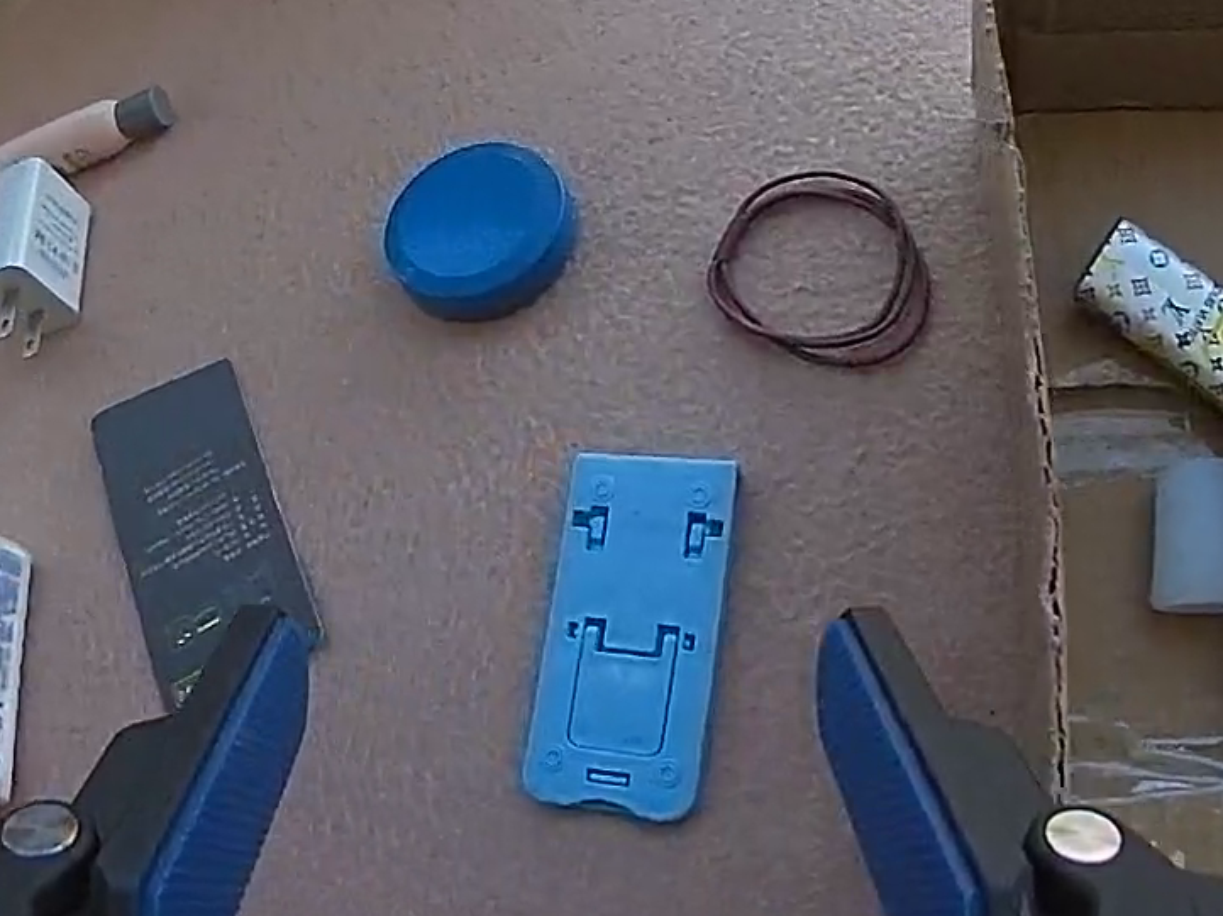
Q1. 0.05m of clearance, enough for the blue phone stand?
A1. yes

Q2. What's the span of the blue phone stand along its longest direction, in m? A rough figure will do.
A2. 0.08m

